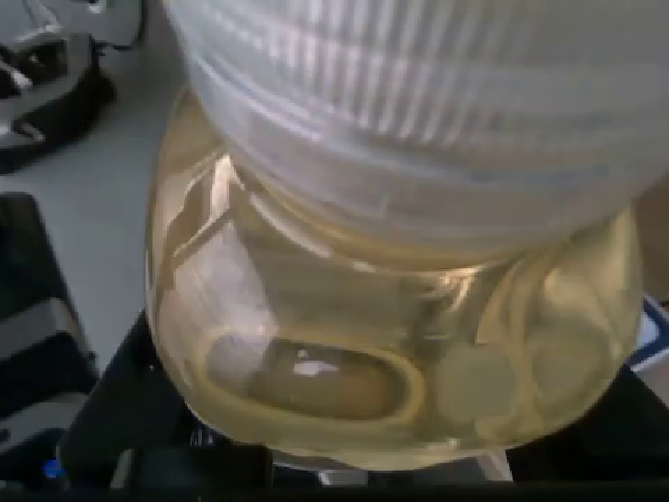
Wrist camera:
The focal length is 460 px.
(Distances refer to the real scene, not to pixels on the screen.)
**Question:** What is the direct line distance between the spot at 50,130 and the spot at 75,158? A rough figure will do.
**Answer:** 14 centimeters

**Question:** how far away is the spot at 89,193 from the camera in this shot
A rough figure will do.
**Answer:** 164 centimeters

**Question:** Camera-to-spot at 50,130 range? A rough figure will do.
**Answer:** 170 centimeters

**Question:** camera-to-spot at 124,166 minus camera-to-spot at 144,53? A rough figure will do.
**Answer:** -35 centimeters

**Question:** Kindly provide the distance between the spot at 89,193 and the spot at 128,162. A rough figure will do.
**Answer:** 19 centimeters

